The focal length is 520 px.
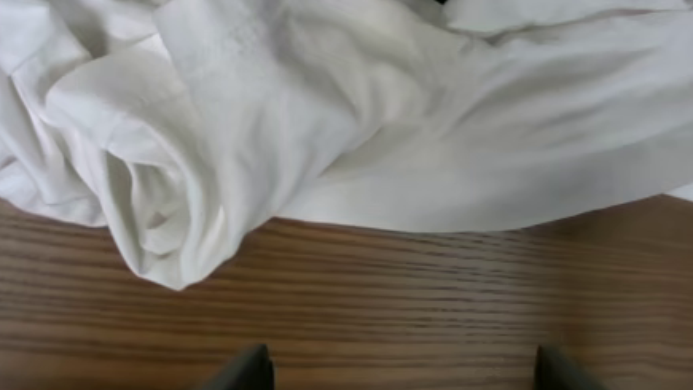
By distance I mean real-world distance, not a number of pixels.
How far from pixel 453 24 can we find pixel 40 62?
15.1 cm

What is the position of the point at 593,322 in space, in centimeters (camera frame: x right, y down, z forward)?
(19.4, 10.0, 38.6)

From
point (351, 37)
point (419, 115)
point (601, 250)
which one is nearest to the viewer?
point (351, 37)

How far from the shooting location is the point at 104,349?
0.936ft

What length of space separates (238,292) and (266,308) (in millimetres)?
20

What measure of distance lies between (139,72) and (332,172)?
9.5 centimetres

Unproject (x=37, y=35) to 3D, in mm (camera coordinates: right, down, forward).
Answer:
(-92, -48, 165)

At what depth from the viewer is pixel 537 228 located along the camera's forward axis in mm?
319

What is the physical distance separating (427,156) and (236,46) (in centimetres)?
11.9

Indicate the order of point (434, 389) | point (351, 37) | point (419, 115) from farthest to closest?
point (434, 389)
point (419, 115)
point (351, 37)

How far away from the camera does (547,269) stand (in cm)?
34.1

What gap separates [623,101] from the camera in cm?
25.7

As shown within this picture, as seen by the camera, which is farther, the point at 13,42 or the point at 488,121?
the point at 488,121

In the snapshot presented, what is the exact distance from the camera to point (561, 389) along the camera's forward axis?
0.07m

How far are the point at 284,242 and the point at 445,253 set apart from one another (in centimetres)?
9.8

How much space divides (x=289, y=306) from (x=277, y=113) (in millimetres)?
152

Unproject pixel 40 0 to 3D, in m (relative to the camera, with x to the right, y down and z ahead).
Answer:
(-0.088, -0.056, 0.159)

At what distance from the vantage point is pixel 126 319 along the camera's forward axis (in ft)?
0.91

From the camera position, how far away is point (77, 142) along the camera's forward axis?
196mm

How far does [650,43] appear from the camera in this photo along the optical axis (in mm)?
241

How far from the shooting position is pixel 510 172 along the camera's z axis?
0.887 ft

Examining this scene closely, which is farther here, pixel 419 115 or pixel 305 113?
pixel 419 115

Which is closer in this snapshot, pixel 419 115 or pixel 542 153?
pixel 419 115
